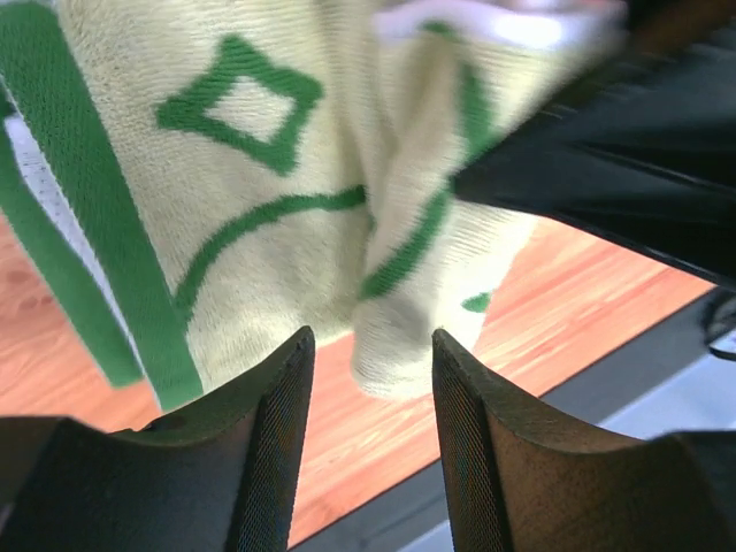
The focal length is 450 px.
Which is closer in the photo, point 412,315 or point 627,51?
point 627,51

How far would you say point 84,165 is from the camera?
4.49 inches

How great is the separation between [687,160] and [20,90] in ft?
0.482

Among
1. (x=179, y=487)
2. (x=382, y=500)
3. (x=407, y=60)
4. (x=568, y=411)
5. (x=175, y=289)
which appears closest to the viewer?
(x=179, y=487)

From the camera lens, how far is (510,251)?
5.57 inches

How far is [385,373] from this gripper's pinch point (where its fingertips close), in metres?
0.014

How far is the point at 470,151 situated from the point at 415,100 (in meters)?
0.021

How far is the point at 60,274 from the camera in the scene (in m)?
0.133

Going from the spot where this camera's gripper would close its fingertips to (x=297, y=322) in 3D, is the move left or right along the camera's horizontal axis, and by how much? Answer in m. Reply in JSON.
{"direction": "left", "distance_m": 0.029}

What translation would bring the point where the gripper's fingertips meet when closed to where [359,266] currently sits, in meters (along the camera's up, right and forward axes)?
(0.025, -0.005, 0.023)

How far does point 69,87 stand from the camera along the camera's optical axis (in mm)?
105

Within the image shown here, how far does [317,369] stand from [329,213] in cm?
9.4

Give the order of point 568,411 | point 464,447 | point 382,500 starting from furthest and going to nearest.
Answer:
point 568,411 > point 382,500 > point 464,447

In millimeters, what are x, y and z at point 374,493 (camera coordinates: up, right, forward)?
(-161, -1, 334)

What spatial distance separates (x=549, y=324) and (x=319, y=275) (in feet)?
0.599

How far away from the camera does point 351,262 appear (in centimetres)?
17.0

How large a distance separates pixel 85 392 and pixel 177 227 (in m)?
0.089

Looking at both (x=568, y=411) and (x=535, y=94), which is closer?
(x=535, y=94)

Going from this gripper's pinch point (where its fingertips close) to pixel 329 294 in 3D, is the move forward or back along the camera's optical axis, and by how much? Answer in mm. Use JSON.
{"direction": "forward", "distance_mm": 24}

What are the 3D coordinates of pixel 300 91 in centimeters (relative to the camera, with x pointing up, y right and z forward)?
(5.4, -2.2, 12.8)

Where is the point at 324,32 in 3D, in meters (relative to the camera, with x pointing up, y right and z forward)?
(0.067, -0.014, 0.122)

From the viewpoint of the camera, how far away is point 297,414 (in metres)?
0.116

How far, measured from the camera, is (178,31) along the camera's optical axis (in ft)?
0.354

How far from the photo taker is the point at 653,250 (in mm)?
106

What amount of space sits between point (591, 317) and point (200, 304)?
10.23 inches

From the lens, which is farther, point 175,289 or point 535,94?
point 175,289

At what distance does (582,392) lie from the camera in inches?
14.72
